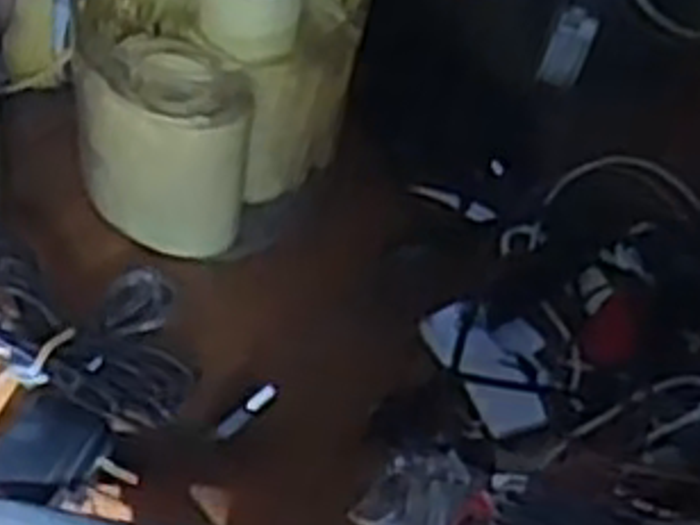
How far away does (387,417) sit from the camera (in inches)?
24.33

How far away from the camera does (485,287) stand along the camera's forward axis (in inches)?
26.65

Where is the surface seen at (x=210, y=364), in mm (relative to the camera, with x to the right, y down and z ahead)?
(-59, 43, 619)

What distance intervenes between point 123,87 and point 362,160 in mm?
147

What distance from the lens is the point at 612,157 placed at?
713mm

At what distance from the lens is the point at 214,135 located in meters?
0.61

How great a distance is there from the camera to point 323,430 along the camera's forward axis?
60.8cm

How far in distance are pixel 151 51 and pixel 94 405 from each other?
0.15 meters

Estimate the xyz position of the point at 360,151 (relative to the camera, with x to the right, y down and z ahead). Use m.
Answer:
(0.004, -0.054, 0.712)

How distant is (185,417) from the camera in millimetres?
600

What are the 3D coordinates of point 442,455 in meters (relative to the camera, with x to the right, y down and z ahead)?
(0.036, 0.078, 0.611)

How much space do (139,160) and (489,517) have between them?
0.21 meters

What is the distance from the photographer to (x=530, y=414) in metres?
0.63

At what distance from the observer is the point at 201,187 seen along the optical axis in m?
0.63

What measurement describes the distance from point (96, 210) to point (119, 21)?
0.10 m

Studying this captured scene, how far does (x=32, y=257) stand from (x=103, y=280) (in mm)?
38

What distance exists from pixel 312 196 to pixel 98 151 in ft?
0.35

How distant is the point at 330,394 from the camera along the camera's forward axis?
24.42 inches
